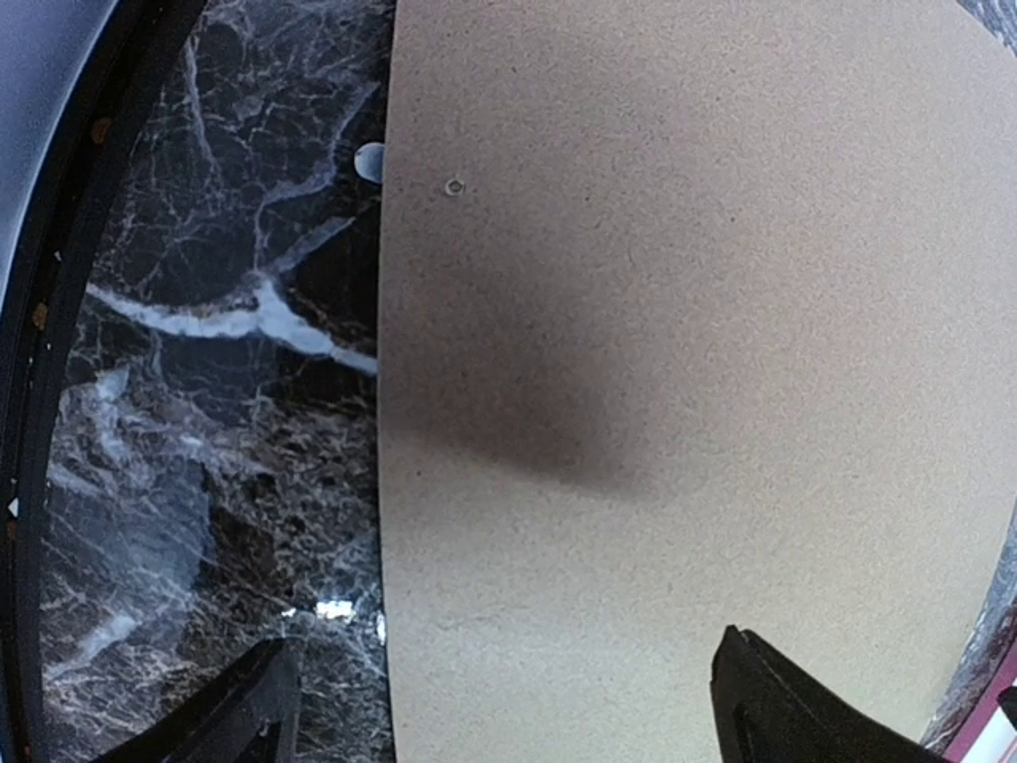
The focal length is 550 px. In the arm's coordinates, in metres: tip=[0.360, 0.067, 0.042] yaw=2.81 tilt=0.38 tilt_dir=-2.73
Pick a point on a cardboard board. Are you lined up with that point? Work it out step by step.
Cardboard board: pixel (701, 326)
Where the gripper would land: (475, 605)
Gap right in the picture ≈ 0.055 m
Gap up in the picture ≈ 0.061 m
Picture right, in the arm's axes = (cos(yaw), sin(yaw)) = (cos(2.81), sin(2.81)) = (-0.946, 0.326)
Picture up, in the arm's axes = (-sin(yaw), cos(yaw)) = (-0.326, -0.946)
Move = gap right × picture right + gap up × picture up = 0.055 × (-0.946, 0.326) + 0.061 × (-0.326, -0.946) = (-0.072, -0.040) m
Goal = tip + move = (0.360, 0.067) + (-0.072, -0.040) = (0.288, 0.027) m
Distance to move = √((-0.072)² + (-0.040)²) = 0.082 m
Lined up (within 0.02 m)? 0.082 ≥ 0.02, so no
